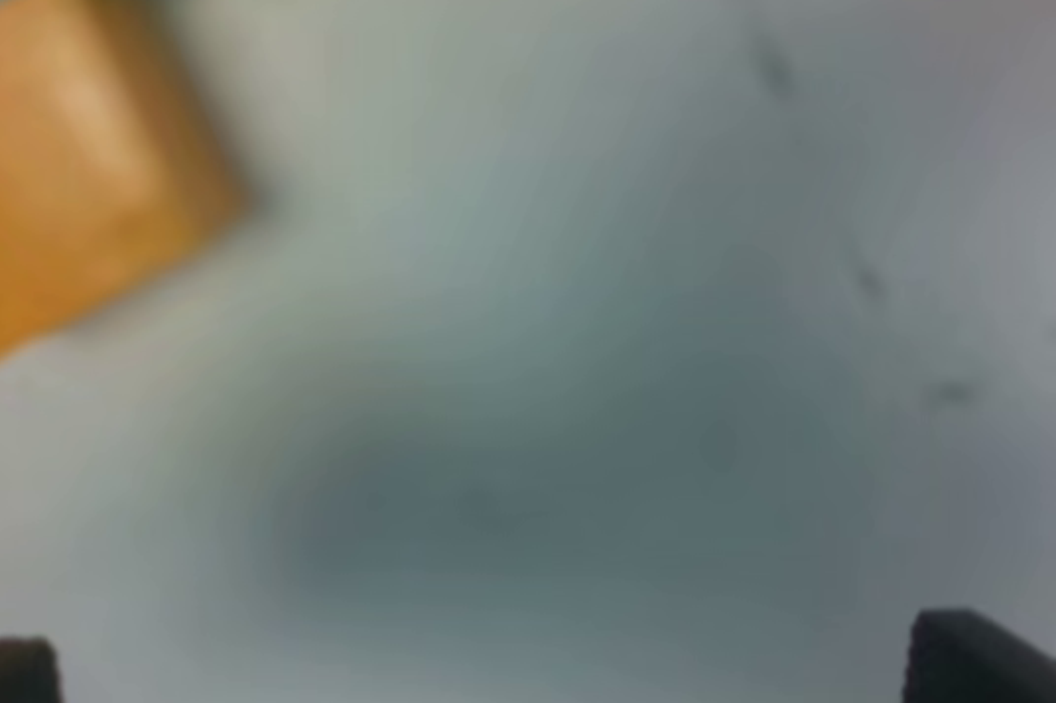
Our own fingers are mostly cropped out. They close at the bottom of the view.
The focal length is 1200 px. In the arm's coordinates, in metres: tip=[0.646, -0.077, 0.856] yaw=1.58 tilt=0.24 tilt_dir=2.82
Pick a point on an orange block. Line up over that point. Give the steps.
Orange block: pixel (34, 164)
Spot straight below the gripper: (388, 469)
Error right in the picture ≈ -0.051 m
Error up in the picture ≈ 0.050 m
Picture right, in the arm's axes = (cos(yaw), sin(yaw)) = (cos(1.58), sin(1.58)) = (-0.009, 1.000)
Picture up, in the arm's axes = (-sin(yaw), cos(yaw)) = (-1.000, -0.009)
Move = error right · picture right + error up · picture up = -0.051 · (-0.009, 1.000) + 0.050 · (-1.000, -0.009) = (-0.050, -0.051) m
Goal = tip + move = (0.646, -0.077) + (-0.050, -0.051) = (0.596, -0.128) m
Distance to move = √((-0.050)² + (-0.051)²) = 0.071 m
Already lined up (within 0.02 m)? 0.071 ≥ 0.02, so no
